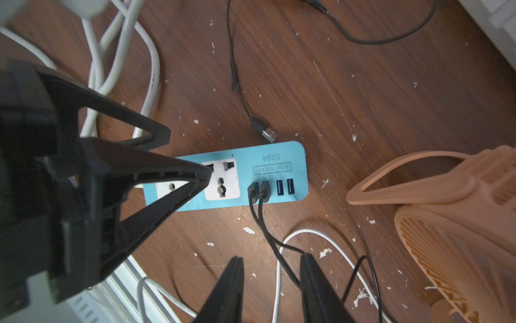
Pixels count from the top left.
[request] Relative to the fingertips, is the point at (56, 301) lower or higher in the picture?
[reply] Lower
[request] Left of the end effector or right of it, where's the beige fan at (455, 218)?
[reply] Right
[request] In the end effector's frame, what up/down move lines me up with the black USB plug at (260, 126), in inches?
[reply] 1.5 in up
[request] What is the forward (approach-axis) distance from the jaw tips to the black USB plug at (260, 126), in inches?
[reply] 4.5 in
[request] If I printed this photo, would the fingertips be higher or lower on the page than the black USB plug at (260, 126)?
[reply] Lower
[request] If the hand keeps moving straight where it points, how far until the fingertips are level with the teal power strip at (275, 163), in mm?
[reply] 71 mm
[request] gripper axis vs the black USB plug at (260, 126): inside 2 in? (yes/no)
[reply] Yes
